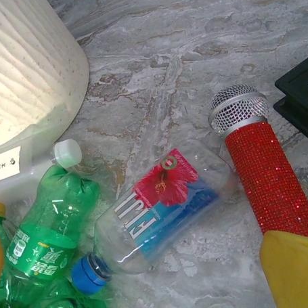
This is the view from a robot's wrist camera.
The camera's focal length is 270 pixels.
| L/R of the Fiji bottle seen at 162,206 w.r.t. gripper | Right |
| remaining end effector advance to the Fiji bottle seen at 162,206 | 9.8 centimetres |
